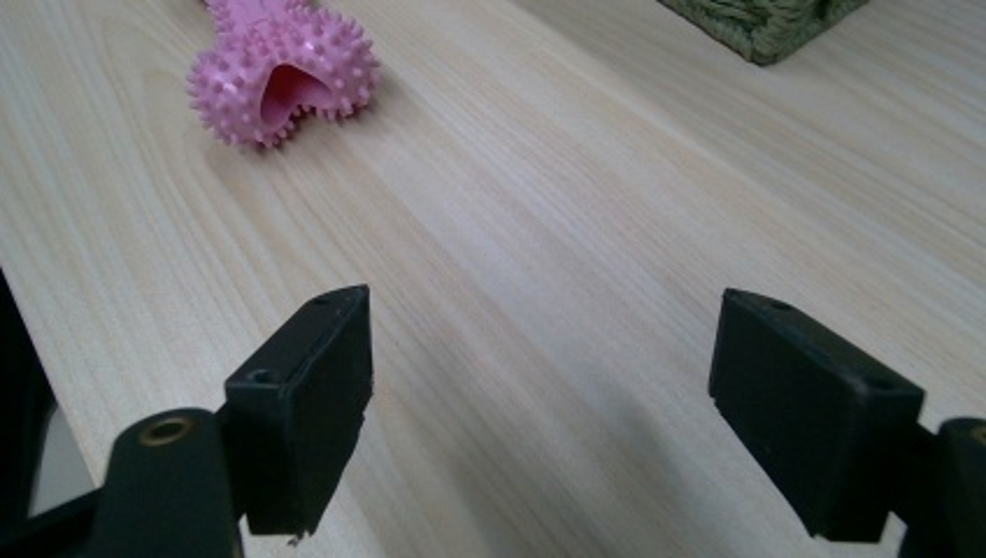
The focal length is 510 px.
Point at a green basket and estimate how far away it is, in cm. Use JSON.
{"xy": [766, 29], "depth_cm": 16.8}
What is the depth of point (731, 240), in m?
0.147
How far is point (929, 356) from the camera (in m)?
0.129
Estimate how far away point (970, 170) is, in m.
0.154
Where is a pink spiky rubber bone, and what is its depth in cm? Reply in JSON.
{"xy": [289, 63], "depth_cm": 15.2}
